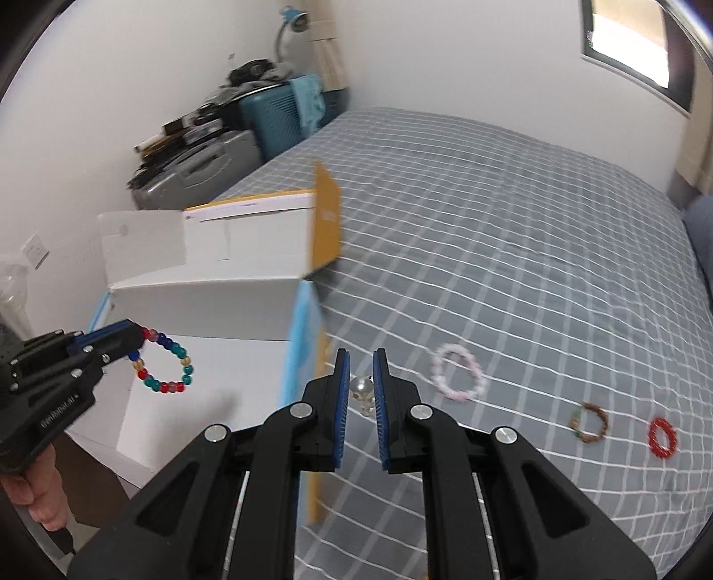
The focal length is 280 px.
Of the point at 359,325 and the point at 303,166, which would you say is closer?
the point at 359,325

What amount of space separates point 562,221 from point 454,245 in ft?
1.03

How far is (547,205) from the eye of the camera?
0.55 m

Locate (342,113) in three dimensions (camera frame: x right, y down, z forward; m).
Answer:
(-0.101, -0.832, 1.090)

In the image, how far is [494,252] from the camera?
45.3cm

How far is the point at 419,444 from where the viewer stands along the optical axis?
6.6 cm

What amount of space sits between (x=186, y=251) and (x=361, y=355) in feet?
1.44

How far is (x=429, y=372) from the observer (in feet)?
1.02

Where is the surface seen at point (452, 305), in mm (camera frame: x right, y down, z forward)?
(127, 21, 379)

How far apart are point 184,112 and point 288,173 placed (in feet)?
1.80

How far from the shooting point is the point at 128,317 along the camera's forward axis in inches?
13.11

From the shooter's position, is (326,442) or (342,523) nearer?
(326,442)

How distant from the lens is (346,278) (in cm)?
43.3

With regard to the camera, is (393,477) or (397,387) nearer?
(397,387)

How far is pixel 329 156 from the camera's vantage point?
798mm

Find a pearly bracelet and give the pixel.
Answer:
(363, 392)

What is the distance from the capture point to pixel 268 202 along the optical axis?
463mm

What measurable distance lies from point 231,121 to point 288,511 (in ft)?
3.61
